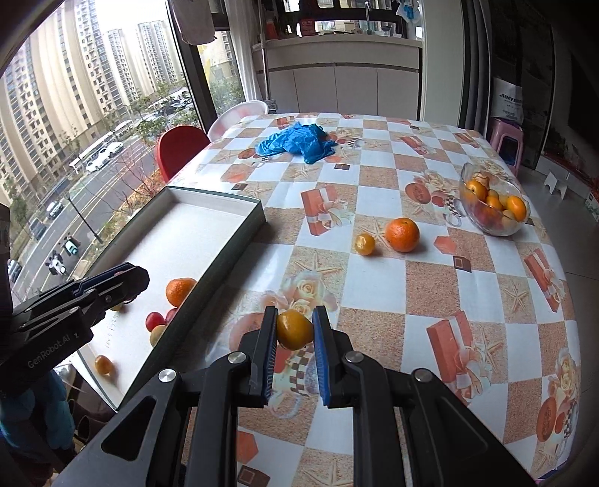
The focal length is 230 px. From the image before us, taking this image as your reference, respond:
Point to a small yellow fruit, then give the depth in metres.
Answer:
[364,244], 0.231 metres

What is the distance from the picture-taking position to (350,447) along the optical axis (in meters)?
0.128

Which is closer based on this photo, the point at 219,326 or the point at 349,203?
the point at 219,326

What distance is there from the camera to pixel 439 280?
0.681ft

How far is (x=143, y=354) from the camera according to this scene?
192 mm

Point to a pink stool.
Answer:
[505, 140]

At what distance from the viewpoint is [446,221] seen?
10.12 inches

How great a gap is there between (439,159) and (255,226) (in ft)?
1.234

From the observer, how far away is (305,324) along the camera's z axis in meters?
0.109

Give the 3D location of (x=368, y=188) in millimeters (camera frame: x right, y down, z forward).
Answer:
(110, -99, 317)

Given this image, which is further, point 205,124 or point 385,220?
point 205,124

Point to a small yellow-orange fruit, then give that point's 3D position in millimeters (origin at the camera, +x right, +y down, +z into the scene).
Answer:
[294,330], at (0, 36, 106)

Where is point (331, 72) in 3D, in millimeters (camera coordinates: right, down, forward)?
(247, -1216, 1161)

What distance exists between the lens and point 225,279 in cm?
25.0

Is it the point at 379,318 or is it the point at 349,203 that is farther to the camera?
the point at 349,203

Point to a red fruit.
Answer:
(154, 320)

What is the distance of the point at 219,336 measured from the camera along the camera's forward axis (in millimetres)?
206

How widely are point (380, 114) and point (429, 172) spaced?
1.339m

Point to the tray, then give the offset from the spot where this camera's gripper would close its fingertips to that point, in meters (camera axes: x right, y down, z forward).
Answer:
(224, 258), offset (-0.075, -0.034, 0.108)

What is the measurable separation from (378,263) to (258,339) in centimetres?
17.9

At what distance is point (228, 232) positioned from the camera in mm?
294

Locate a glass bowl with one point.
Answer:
(493, 221)

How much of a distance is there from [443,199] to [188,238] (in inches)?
14.85
